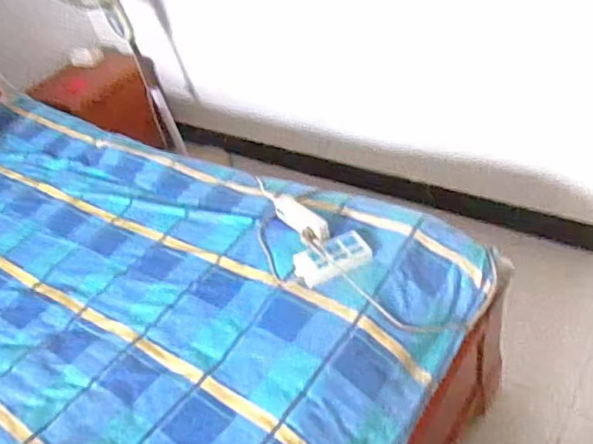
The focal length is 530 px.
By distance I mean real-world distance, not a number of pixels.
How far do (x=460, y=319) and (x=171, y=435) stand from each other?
1.883 ft

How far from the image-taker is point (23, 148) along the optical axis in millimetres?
1928

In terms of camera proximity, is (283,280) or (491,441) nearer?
(283,280)

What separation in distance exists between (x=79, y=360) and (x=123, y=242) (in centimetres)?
36.5

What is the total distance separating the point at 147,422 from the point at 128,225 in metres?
0.620

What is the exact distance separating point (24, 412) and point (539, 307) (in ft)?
4.265

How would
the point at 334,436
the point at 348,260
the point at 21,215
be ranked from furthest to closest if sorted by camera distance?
the point at 21,215
the point at 348,260
the point at 334,436

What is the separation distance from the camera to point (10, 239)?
1.521m

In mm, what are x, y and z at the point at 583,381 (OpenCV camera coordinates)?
(759, 422, 1358)

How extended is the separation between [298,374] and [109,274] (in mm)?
568

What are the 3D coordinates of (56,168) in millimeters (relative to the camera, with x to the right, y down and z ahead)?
(-791, -177, 1783)

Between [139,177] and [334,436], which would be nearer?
[334,436]

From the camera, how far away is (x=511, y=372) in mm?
1387

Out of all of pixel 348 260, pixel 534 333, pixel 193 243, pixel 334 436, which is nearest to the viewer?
pixel 334 436

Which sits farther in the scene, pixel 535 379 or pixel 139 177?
pixel 139 177

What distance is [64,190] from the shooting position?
5.423ft

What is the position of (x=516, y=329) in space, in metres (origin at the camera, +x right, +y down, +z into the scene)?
(0.614, 0.302, 1.443)

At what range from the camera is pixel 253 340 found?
1.010 meters

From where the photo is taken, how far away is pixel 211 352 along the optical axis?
3.296 ft

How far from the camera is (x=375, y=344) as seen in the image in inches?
37.82

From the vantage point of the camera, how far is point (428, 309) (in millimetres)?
1012

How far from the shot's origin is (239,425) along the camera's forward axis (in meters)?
0.887

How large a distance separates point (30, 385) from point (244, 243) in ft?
1.662
